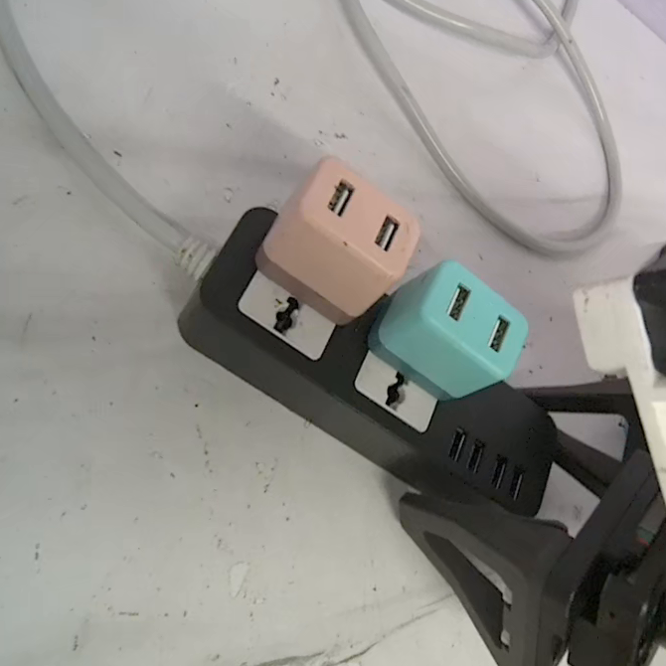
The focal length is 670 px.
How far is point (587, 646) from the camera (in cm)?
21.4
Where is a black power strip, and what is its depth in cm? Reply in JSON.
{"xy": [484, 448], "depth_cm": 27.3}
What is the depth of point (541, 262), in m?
0.36
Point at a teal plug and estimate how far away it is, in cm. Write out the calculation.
Pixel: (451, 332)
Edge pixels: (413, 381), (489, 288)
Size in pixels = √((489 − 413)² + (381 − 288)²) = 120 px
True size ≈ 4.4 cm
Distance = focal length × true size ÷ size in pixels = 670 × 4.4 ÷ 120 = 24.6 cm
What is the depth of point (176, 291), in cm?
25.6
